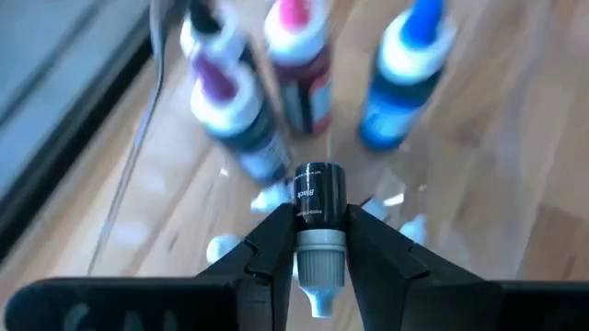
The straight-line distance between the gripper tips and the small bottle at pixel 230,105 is 2.4 in.
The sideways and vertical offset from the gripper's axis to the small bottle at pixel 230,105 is 1.5 in to the left and 1.5 in up.
